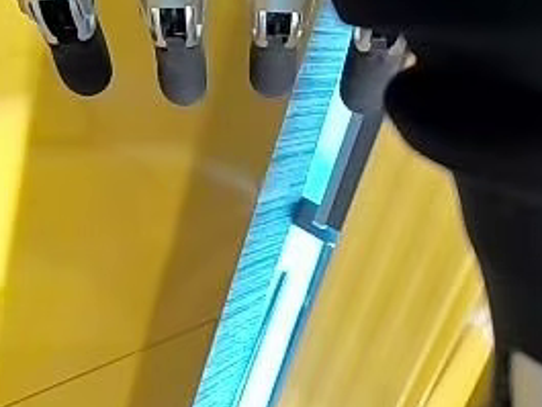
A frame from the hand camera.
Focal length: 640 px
the spot at (70, 266) camera range: 59 centimeters.
the spot at (520, 254) z-depth: 7 centimeters.
the spot at (115, 193) depth from viewpoint: 60 centimeters.
lens-to-spot at (477, 164) distance: 6 centimeters.
the spot at (174, 225) vs the spot at (536, 236) closest: The spot at (536, 236).
the spot at (70, 266) ↔ the spot at (115, 193) distance: 8 centimeters.
the spot at (99, 336) camera distance: 67 centimeters.
